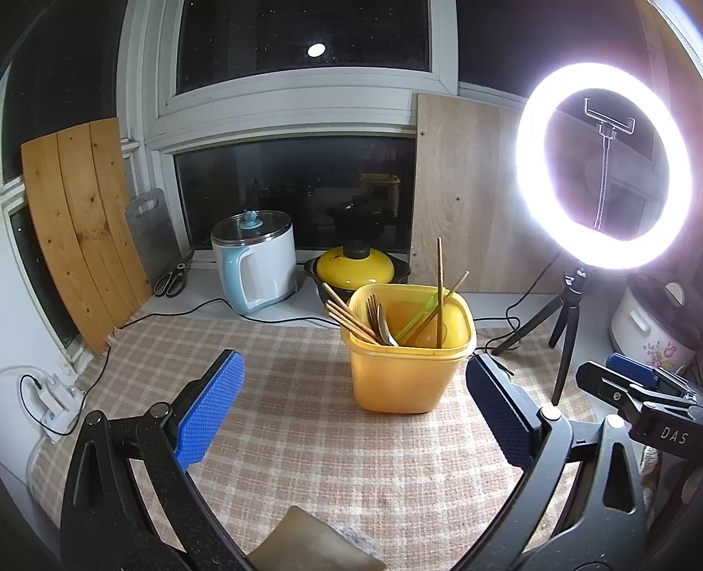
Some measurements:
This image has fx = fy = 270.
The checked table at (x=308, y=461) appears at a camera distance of 10.4 in.
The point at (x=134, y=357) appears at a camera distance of 14.3 in.
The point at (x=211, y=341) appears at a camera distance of 16.8 in.
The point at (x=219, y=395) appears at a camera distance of 3.0 in.
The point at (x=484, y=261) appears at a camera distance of 21.0 in.
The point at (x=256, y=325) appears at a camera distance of 18.4 in.
